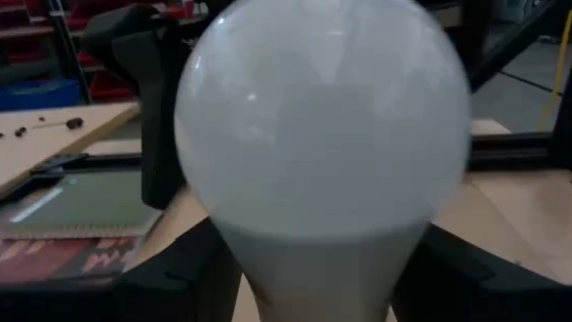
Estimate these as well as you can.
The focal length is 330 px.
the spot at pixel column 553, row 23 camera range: 354 millimetres.
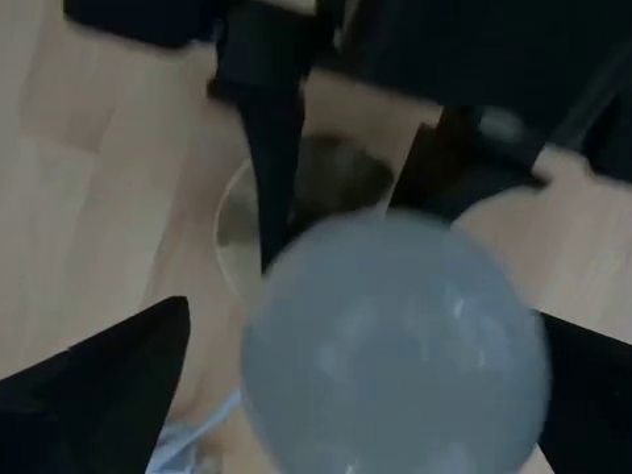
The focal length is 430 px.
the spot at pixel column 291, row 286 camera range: 90 millimetres.
